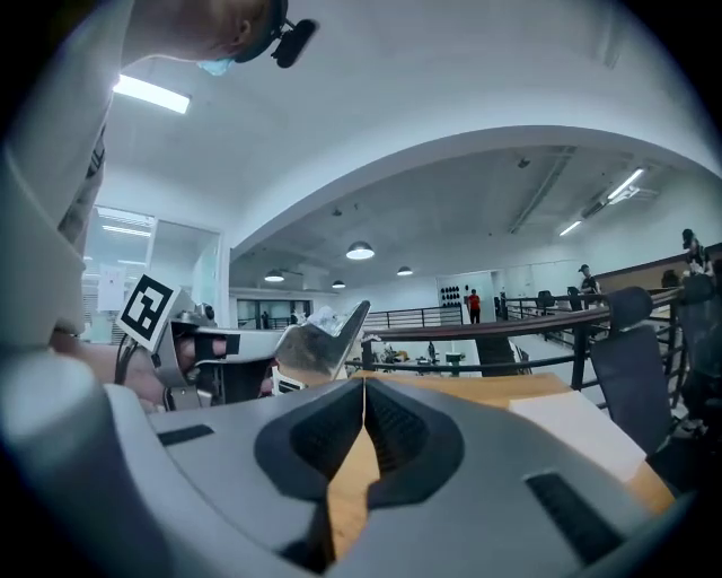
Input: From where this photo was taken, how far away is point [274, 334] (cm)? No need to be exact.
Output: 17 cm.
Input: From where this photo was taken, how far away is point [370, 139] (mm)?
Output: 1046 mm.
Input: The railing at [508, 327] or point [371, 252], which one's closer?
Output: The railing at [508, 327].
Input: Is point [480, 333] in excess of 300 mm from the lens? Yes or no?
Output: Yes.
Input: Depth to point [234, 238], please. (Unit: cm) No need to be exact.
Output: 201 cm.
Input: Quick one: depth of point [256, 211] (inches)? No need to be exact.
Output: 70 in.
